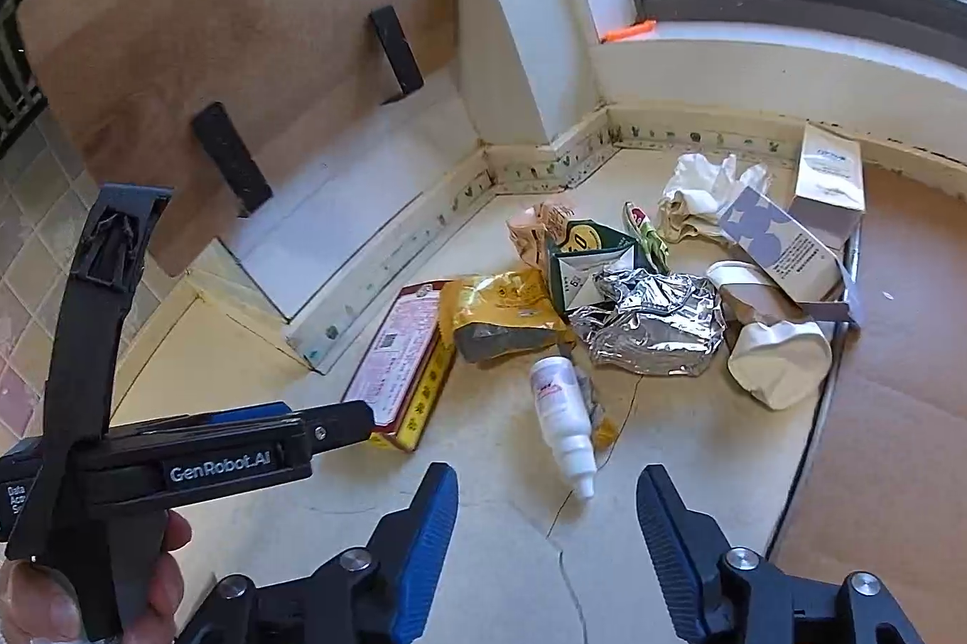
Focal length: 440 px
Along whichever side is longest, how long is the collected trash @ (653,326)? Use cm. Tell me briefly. Probably 7.9 cm.
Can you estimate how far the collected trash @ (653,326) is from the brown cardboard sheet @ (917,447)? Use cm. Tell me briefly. I'd say 14.3 cm.
